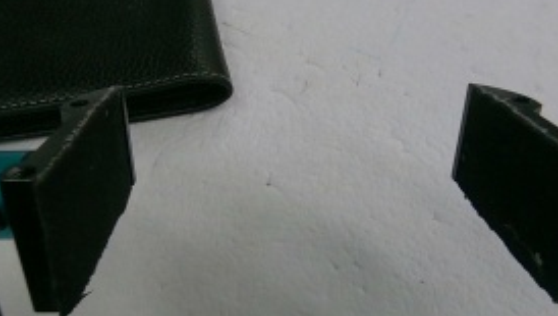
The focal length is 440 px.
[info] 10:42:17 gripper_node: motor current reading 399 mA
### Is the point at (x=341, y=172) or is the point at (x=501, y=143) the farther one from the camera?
The point at (x=341, y=172)

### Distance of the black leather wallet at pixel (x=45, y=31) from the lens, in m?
0.149m

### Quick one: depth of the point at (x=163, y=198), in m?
0.135m

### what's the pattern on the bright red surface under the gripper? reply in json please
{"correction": "the surface isn't bright red, it's white or light grey", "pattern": "mostly plain, with a few small marks"}

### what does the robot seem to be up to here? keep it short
unclear, maybe reaching for something

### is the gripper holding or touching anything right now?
no, the jaws look empty

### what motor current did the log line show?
399 mA

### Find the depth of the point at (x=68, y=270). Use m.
0.074m

